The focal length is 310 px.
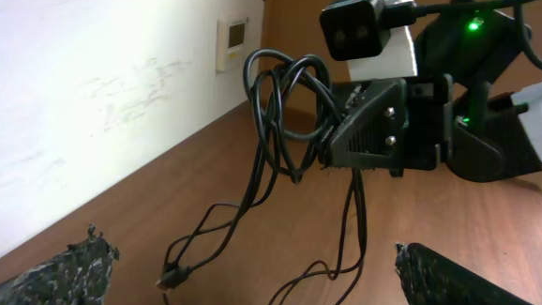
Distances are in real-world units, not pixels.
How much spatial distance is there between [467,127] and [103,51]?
1.585 feet

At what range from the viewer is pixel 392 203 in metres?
0.623

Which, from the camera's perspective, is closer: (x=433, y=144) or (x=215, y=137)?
(x=433, y=144)

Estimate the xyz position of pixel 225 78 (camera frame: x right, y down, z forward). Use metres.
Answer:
(-0.121, -0.197, 0.803)

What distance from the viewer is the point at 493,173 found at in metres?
0.273

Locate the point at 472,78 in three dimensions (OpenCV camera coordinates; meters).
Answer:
(0.174, -0.064, 0.266)

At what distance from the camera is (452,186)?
704mm

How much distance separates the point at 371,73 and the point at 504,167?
0.147 m

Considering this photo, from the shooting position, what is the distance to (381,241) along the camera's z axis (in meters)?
0.531

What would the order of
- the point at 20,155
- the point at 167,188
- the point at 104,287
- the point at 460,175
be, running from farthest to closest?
the point at 167,188 → the point at 20,155 → the point at 460,175 → the point at 104,287

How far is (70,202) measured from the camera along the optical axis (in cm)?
48.6

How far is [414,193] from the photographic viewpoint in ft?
2.168

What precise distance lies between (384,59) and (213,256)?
0.360 m

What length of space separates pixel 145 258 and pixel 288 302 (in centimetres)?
21.4

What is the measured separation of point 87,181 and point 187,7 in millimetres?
371

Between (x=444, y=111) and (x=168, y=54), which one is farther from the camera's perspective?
(x=168, y=54)

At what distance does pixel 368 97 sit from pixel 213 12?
1.851ft

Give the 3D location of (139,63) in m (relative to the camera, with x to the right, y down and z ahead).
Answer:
(-0.231, -0.156, 0.523)

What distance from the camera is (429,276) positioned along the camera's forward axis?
86mm

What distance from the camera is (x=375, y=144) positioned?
21.4 centimetres

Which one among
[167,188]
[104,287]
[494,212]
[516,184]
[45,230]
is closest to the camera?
[104,287]

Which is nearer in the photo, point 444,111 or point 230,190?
point 444,111

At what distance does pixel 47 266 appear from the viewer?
0.070 m
